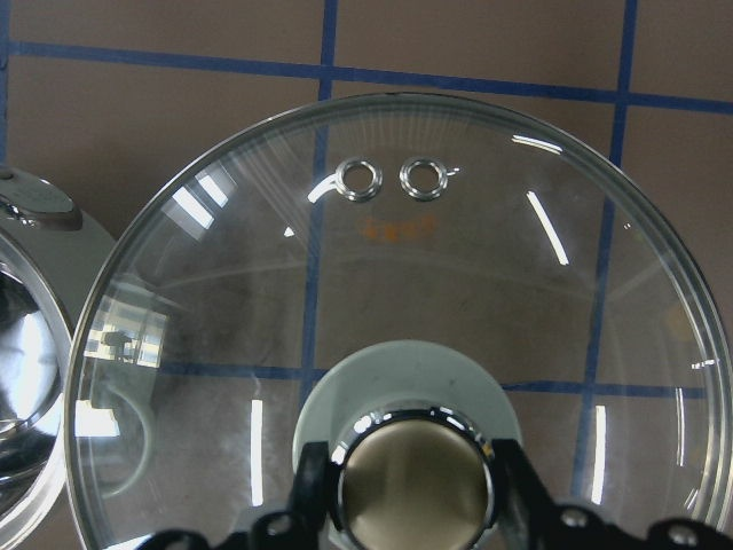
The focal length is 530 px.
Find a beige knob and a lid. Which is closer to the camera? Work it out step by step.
Beige knob: at (416, 487), depth ≈ 13.4 cm
Lid: at (609, 378), depth ≈ 38.2 cm
Compare the depths: 13.4 < 38.2
Closer to the camera: beige knob
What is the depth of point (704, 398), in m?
0.195
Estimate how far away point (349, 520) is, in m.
0.134
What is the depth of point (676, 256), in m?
0.192
